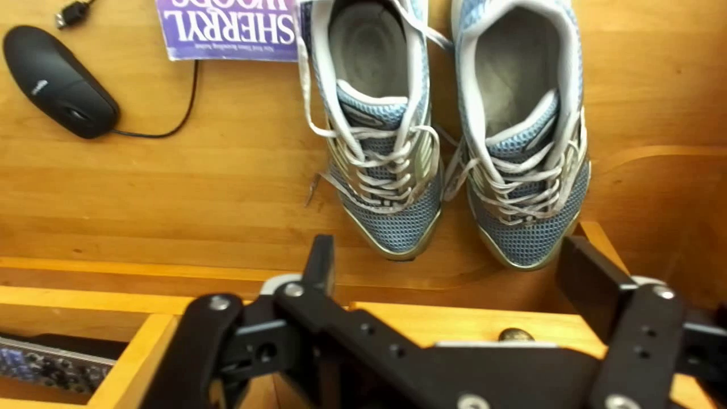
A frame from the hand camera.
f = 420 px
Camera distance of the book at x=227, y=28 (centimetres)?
31.8 cm, roughly.
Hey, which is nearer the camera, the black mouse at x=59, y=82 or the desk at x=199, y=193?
That would be the black mouse.
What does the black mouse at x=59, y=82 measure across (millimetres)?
I'd estimate 57 mm.
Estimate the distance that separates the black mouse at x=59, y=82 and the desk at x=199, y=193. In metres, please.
Close to 0.157 m.
